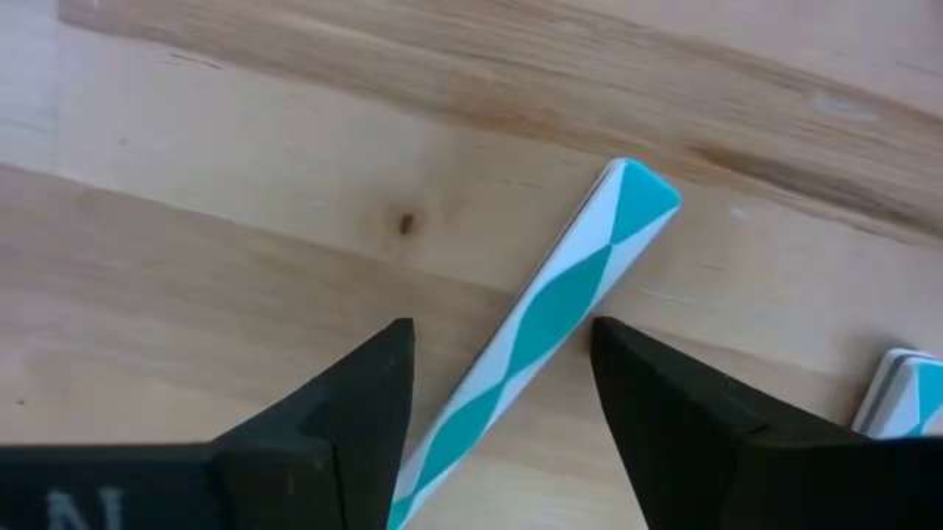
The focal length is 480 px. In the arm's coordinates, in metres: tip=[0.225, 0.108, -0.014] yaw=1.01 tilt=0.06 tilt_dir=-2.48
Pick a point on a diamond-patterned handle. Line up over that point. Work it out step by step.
Diamond-patterned handle: pixel (634, 200)
Going straight down, the gripper lands at: (514, 342)
Gap right in the image ≈ 0.021 m
Gap up in the image ≈ 0.034 m
Image right, in the arm's axes = (cos(yaw), sin(yaw)) = (cos(1.01), sin(1.01)) = (0.532, 0.847)
Image up, in the arm's axes = (-sin(yaw), cos(yaw)) = (-0.847, 0.532)
Move = gap right × image right + gap up × image up = 0.021 × (0.532, 0.847) + 0.034 × (-0.847, 0.532) = (-0.018, 0.036) m
Target = tip + move = (0.225, 0.108) + (-0.018, 0.036) = (0.207, 0.144) m
Length of the move = √((-0.018)² + 0.036²) = 0.040 m
Lined up to begin with (within 0.02 m)? 0.040 ≥ 0.02, so no
